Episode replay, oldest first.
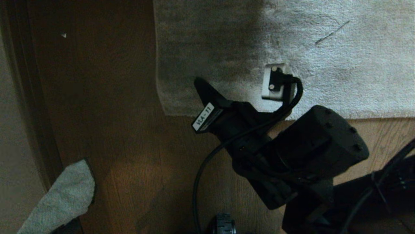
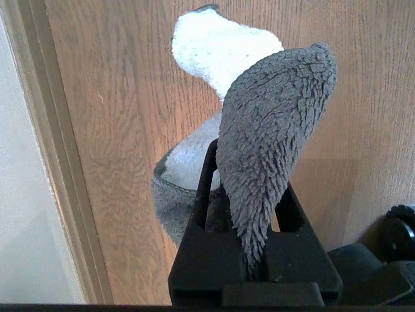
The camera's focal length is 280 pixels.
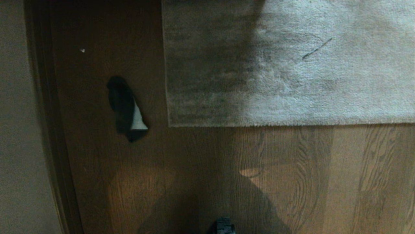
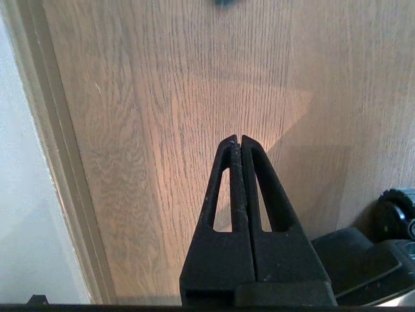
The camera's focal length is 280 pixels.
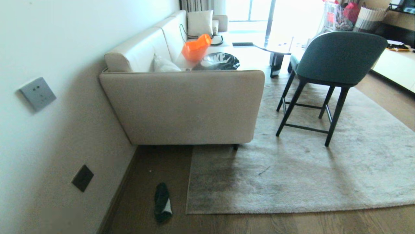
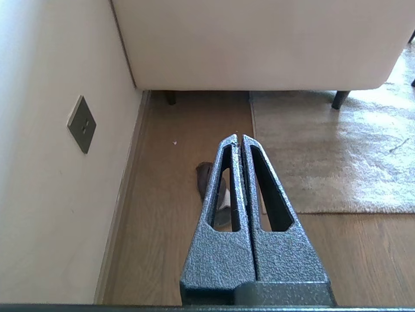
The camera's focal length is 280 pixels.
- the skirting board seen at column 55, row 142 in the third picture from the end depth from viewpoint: 44 centimetres
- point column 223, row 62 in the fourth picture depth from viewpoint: 45 centimetres
